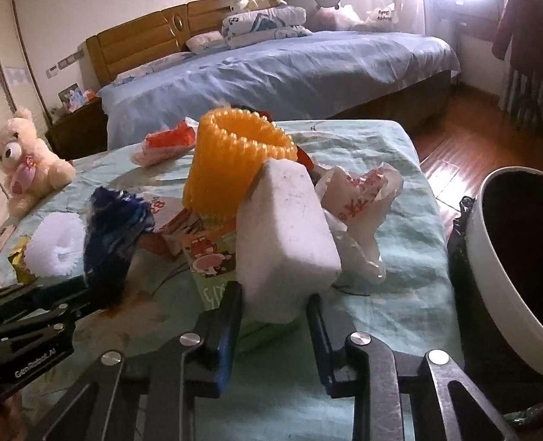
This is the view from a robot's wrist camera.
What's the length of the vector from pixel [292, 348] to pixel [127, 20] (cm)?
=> 275.2
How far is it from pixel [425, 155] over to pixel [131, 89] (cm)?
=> 132.8
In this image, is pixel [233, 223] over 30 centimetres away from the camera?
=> No
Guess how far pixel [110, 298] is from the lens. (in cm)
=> 18.0
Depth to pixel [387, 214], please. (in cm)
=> 20.5
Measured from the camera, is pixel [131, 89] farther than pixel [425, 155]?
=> No
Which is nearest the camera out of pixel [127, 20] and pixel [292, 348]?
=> pixel [292, 348]
